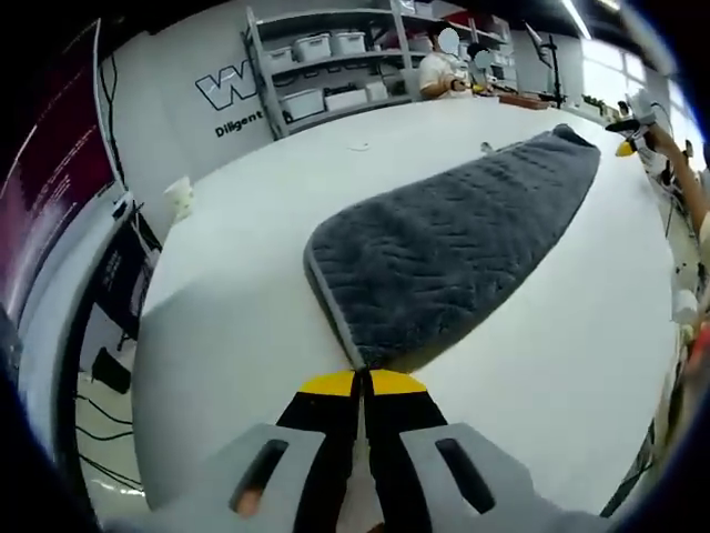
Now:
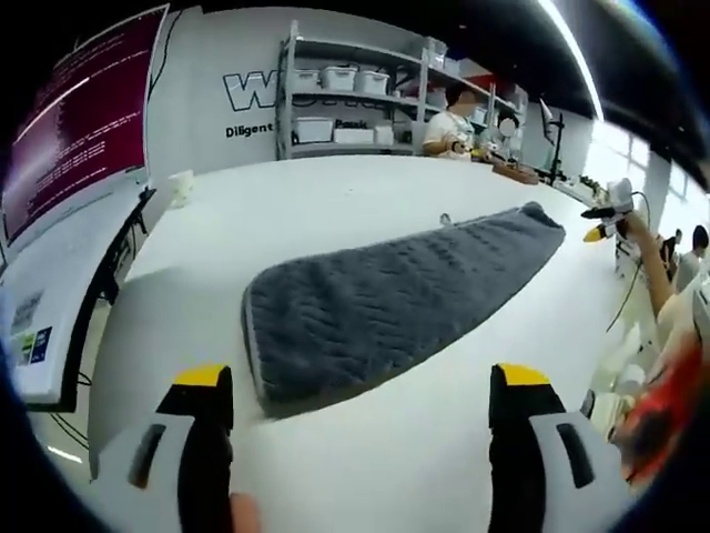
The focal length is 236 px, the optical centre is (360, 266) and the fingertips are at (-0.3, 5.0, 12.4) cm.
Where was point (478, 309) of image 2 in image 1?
[553, 223]
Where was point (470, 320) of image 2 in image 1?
[551, 234]
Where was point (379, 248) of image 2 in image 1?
[437, 178]
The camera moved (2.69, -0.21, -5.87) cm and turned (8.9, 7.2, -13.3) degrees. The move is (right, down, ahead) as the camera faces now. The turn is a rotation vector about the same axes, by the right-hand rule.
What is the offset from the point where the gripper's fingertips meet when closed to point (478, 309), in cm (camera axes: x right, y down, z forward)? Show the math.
In image 1: (553, 223)
Lens distortion: too large to triangulate
Depth: about 22.2 cm
Right of the camera: about 12.4 cm
Down from the camera: about 4.5 cm
Offset = (right, down, depth) - fingertips = (12.4, 4.5, 22.2) - (-0.3, 5.0, 12.4) = (12.7, -0.5, 9.8) cm
Between the fingers? no
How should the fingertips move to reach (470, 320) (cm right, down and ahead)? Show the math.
In image 1: (551, 234)
Lens distortion: too large to triangulate
Depth: about 21.0 cm
Right of the camera: about 10.9 cm
Down from the camera: about 5.3 cm
Offset = (right, down, depth) - fingertips = (10.9, 5.3, 21.0) - (-0.3, 5.0, 12.4) = (11.2, 0.3, 8.6) cm
Between the fingers? no
